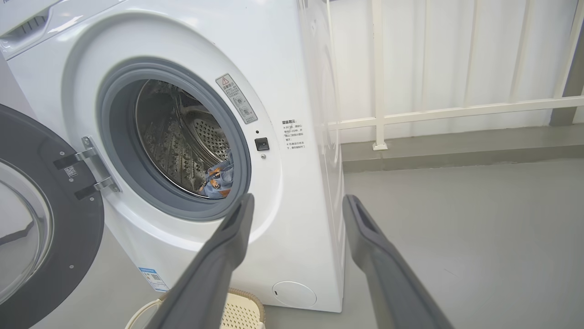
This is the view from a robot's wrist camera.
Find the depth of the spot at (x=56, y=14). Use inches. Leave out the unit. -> 13.2
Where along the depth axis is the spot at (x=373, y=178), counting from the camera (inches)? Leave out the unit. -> 41.5
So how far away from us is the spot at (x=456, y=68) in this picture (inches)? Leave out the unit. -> 35.6
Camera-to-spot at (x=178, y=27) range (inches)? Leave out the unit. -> 12.1
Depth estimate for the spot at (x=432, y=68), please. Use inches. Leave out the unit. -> 36.4
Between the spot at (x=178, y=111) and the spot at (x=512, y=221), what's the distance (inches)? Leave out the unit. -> 43.9
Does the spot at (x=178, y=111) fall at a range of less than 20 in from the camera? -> no
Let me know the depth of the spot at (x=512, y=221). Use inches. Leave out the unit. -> 26.3
